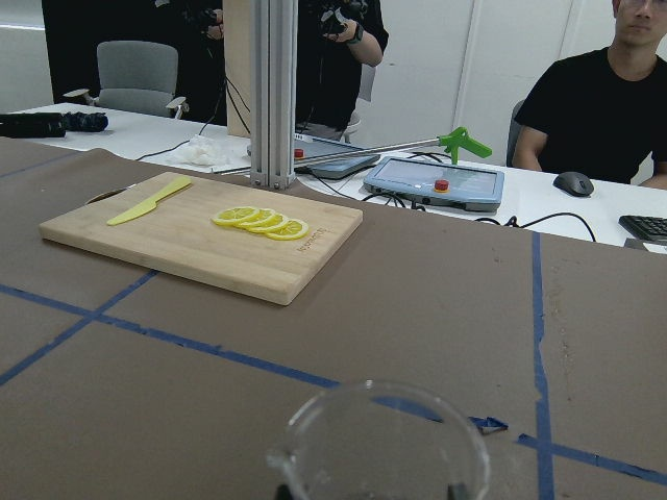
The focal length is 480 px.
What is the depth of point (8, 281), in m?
0.49
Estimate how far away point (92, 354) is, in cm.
40.2
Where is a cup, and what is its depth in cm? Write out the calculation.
Position in the image: (371, 440)
Endpoints: (278, 440), (482, 440)
Size in pixels = 482 − 278 = 204 px
Physical size ≈ 14.4 cm
Distance from the camera = focal length × physical size / size in pixels = 480 × 14.4 / 204 = 33.9 cm
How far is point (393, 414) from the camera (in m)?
0.36
